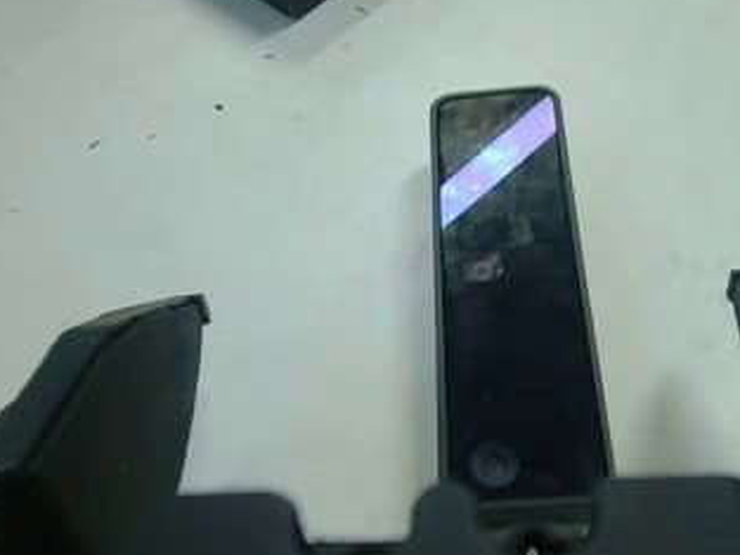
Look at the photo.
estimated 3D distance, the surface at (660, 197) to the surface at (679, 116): 2.3 cm
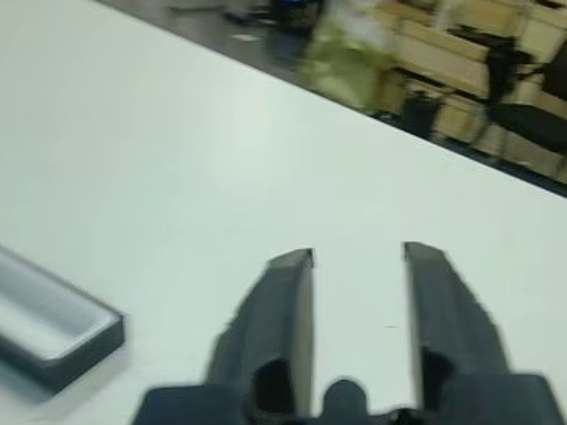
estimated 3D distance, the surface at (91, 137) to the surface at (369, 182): 27.8 cm
